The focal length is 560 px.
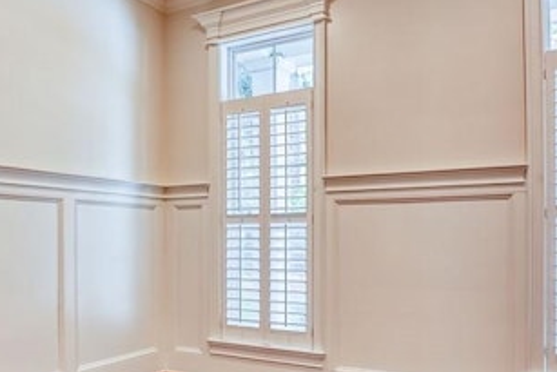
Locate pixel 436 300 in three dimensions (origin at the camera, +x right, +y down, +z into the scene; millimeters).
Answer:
(977, 725, 3568)

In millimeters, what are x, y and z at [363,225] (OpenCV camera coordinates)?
(561, 278, 3826)

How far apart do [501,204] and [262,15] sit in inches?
84.1

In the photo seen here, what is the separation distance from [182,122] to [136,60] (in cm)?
59

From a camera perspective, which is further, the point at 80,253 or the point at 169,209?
the point at 169,209

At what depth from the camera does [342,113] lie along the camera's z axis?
3.96 m

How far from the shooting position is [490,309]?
3.42 metres

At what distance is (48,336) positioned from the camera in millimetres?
3478

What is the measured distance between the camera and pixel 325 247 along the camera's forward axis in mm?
3908

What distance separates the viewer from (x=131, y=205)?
4.29 metres

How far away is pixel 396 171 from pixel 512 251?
2.76ft

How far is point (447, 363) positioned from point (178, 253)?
220 centimetres

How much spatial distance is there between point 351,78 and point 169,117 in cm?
158

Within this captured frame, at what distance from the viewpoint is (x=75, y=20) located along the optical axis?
12.7 feet

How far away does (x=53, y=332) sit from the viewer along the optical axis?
352 cm

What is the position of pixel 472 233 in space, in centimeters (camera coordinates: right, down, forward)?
(116, 30, 351)

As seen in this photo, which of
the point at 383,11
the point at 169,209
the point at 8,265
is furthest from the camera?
the point at 169,209

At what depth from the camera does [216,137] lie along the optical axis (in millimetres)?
4394

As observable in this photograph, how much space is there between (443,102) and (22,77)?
2.62 metres

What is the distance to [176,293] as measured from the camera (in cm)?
449

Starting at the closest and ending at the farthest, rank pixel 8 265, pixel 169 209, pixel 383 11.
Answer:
pixel 8 265 → pixel 383 11 → pixel 169 209

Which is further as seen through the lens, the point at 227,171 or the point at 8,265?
the point at 227,171
